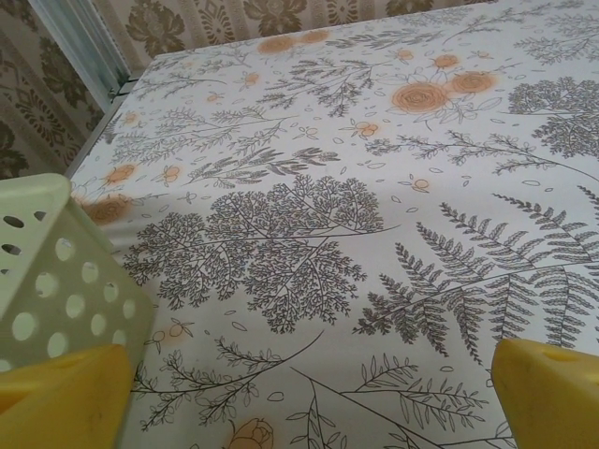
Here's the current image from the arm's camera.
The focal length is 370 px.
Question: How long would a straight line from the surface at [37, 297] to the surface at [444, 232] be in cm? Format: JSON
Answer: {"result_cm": 17.8}

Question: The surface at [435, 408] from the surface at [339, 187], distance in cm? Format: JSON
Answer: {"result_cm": 13.2}

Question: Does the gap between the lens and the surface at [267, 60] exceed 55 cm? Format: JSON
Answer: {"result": false}

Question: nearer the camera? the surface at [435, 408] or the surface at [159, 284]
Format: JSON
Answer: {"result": "surface at [435, 408]"}

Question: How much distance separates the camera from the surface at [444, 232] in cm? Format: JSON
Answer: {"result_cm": 19.2}

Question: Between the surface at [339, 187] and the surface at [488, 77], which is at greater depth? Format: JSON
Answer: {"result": "surface at [488, 77]"}

